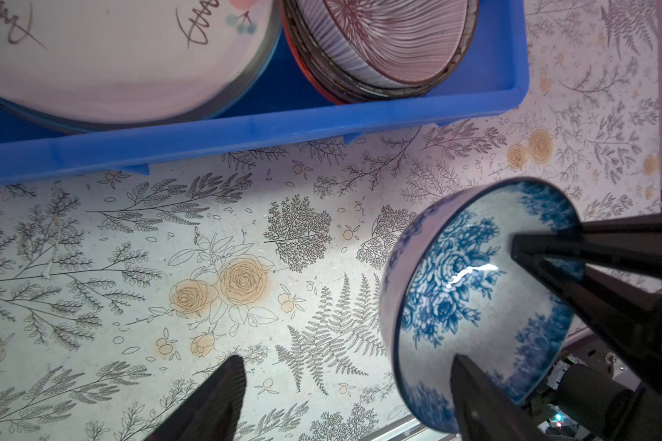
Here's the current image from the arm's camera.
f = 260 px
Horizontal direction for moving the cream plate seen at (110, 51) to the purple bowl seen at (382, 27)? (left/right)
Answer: right
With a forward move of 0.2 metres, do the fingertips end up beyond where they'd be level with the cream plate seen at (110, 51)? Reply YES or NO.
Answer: YES.
